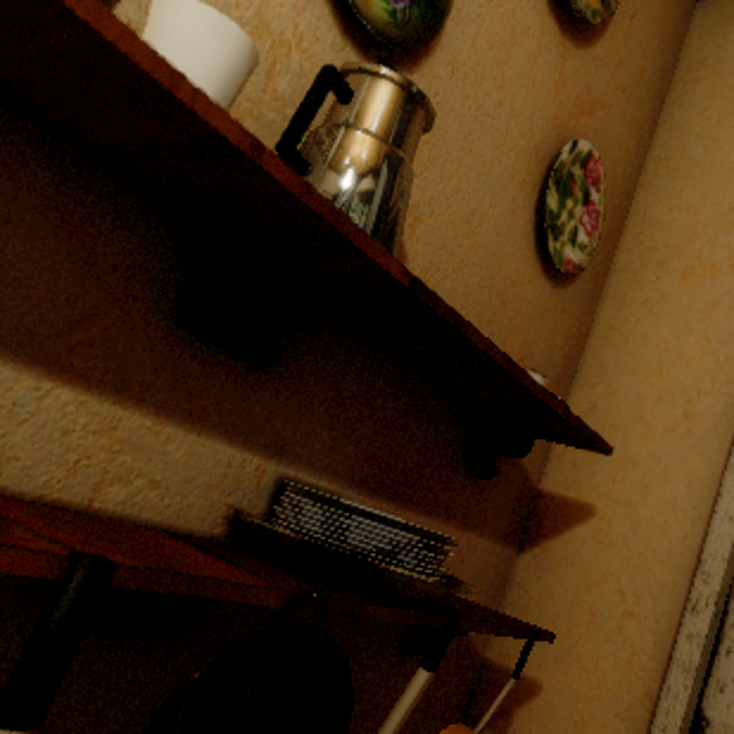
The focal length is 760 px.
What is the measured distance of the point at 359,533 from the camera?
103cm

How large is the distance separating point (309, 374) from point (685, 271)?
1.13m

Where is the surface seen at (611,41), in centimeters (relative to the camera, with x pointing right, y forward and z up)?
(59, 179, 76)

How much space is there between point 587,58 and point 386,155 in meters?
0.98

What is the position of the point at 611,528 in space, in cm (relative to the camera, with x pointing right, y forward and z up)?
(59, 173, -39)

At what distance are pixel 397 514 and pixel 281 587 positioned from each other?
613 millimetres

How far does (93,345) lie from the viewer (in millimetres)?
960

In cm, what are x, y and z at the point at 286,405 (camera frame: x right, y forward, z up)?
(-11, 120, -6)

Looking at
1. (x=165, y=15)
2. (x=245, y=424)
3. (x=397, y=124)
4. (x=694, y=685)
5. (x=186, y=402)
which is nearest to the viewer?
(x=165, y=15)

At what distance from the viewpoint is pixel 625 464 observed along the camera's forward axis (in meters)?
1.76

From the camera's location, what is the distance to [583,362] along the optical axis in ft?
6.35

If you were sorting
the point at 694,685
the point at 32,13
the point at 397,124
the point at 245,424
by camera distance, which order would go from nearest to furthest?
1. the point at 32,13
2. the point at 397,124
3. the point at 245,424
4. the point at 694,685

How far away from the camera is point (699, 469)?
65.1 inches

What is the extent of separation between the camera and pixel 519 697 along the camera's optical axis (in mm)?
1714

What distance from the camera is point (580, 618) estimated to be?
5.56 feet

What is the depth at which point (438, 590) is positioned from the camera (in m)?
1.05

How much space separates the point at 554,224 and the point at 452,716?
3.86 feet

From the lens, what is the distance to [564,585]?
175 cm

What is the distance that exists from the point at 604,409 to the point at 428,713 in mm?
843

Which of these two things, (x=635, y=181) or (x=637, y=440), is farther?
(x=635, y=181)

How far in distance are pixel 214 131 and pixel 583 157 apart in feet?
4.02

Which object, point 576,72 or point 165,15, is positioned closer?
point 165,15
